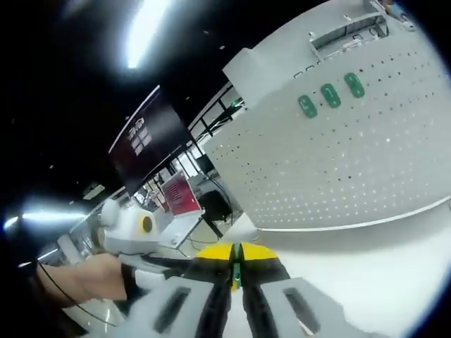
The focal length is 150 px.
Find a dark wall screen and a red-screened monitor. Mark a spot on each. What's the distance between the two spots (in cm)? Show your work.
Dark wall screen: pixel (144, 137), depth ≈ 65.2 cm
Red-screened monitor: pixel (180, 195), depth ≈ 80.5 cm
Offset across the image ≈ 34.6 cm
Depth offset = 80.5 - 65.2 = 15.3 cm
Total distance = sqrt(offset across the image^2 + depth offset^2) = sqrt(34.6^2 + 15.3^2) = 37.8 cm
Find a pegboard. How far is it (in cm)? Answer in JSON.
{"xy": [352, 162], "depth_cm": 22.2}
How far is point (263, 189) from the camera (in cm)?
41.2
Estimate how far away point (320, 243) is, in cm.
31.2
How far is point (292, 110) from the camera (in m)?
0.253
